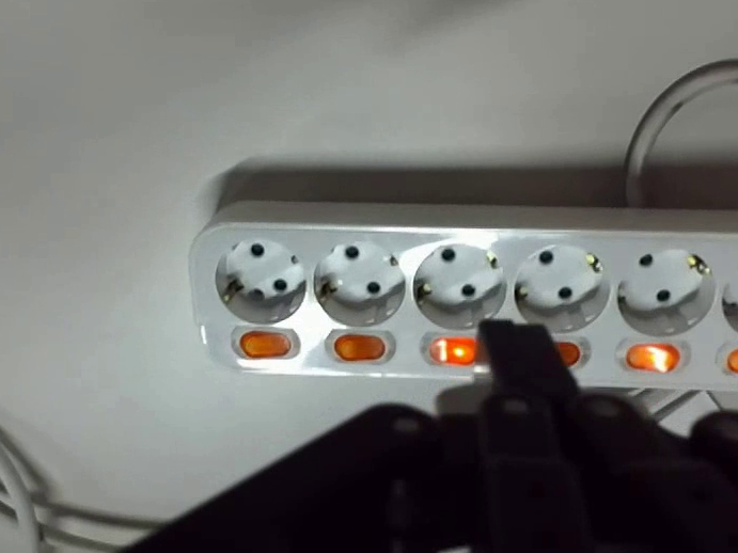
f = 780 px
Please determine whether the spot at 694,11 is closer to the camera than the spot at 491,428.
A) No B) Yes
A
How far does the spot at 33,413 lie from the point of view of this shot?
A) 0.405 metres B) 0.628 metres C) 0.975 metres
A
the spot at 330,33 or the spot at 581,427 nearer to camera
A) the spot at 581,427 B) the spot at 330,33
A
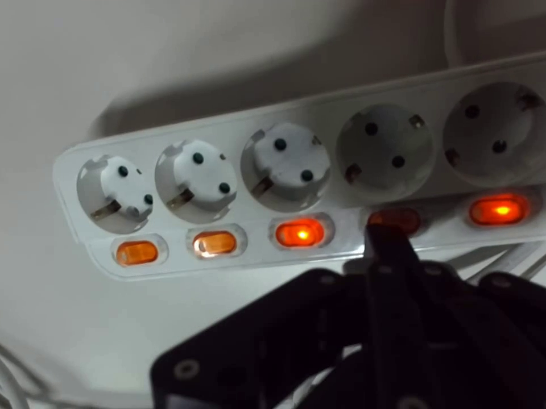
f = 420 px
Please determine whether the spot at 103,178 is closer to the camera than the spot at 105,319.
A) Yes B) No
A
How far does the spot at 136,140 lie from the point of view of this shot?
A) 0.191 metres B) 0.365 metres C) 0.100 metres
A
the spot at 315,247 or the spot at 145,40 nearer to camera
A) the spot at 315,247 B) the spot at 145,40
A
